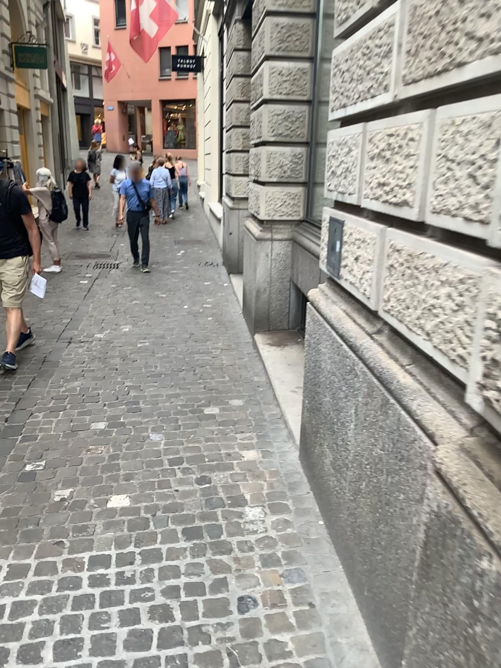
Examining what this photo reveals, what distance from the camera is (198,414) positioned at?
133 inches

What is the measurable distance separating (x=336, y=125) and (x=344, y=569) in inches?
67.5

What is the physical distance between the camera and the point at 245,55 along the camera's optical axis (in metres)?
4.79

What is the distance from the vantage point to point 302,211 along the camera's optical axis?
15.8 ft

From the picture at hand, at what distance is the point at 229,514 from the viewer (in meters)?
2.40

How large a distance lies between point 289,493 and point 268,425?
72cm

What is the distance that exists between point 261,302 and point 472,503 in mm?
3945

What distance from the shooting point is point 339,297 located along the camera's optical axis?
7.59ft

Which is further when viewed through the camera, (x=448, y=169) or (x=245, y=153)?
(x=245, y=153)

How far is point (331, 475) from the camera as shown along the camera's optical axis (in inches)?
87.0

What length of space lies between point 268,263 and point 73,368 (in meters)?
1.83

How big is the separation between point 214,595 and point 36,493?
1.06 metres

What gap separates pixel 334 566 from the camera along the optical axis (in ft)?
6.78

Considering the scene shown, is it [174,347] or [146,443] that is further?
[174,347]

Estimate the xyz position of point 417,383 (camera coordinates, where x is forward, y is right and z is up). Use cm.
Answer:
(147, 45, -15)

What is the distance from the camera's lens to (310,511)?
240 centimetres

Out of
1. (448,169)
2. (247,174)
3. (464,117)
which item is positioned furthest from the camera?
(247,174)

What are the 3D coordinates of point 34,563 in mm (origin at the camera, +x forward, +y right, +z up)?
(2082, -807, -887)

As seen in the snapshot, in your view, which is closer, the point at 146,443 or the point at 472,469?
the point at 472,469

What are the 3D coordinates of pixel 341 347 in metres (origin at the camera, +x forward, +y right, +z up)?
(2.08, 0.35, -0.08)

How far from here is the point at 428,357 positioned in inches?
60.4

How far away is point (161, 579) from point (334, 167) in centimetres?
174

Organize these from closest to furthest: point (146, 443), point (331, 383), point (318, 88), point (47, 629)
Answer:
1. point (47, 629)
2. point (331, 383)
3. point (146, 443)
4. point (318, 88)
